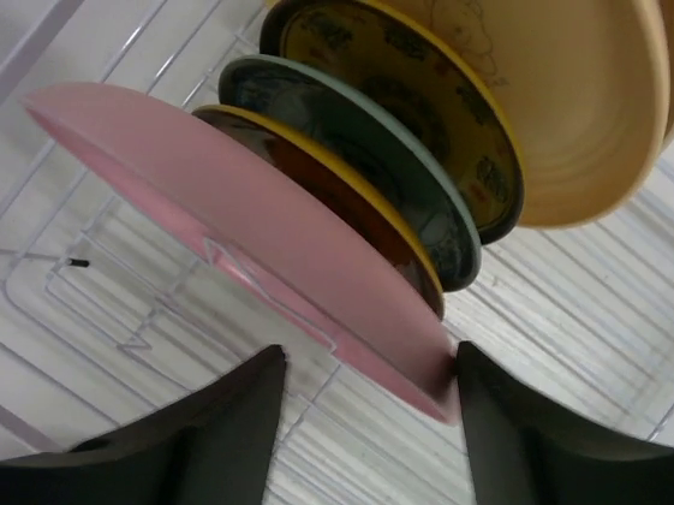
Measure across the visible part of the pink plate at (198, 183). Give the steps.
Physical span ~ 12.6 cm
Edge pixels: (65, 84), (451, 370)
Span in pixels = sqrt((451 - 65)**2 + (370 - 84)**2) = 480 px
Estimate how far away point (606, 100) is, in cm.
16.2
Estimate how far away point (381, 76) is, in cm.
20.5
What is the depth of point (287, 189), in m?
0.115
